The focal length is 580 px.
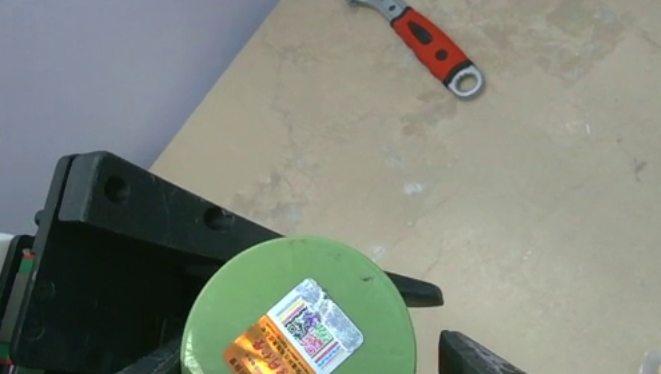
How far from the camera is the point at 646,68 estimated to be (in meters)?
0.48

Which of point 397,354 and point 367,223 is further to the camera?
point 367,223

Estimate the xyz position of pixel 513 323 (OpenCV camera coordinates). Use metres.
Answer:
(0.147, 0.110, 0.464)

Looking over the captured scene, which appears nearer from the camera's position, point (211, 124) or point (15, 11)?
point (15, 11)

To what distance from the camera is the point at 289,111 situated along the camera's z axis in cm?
66.6

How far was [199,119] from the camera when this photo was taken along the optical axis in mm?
739

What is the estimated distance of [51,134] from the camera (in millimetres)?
673

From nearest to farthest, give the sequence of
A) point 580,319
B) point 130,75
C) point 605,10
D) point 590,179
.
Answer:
point 580,319, point 590,179, point 605,10, point 130,75

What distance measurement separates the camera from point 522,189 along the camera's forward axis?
0.50m

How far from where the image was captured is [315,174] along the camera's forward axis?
616 millimetres

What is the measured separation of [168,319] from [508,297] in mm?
349

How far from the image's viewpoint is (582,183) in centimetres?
47.5

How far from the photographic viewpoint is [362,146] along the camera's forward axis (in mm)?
598

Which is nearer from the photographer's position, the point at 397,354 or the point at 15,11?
the point at 397,354

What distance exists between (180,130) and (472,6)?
1.282 ft

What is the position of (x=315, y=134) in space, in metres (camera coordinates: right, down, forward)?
(-0.016, -0.058, 0.634)

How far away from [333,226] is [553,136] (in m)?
0.22

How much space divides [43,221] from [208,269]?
0.05m

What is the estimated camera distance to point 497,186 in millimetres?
511

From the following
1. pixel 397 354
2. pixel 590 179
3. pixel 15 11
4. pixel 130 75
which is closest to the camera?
pixel 397 354

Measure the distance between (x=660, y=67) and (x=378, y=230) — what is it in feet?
0.91

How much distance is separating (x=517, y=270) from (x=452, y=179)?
104mm

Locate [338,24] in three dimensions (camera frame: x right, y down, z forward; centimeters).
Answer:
(0.9, -18.9, 67.4)
